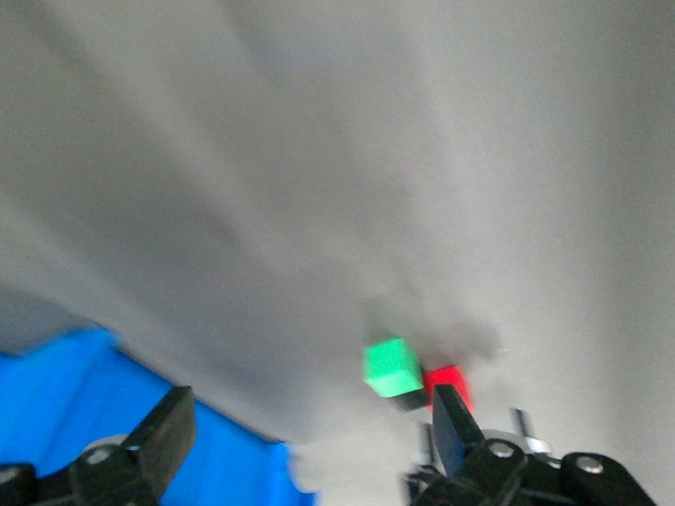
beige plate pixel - No beige plate in view
deeper object, the point at 459,65 vs the green cube - The green cube
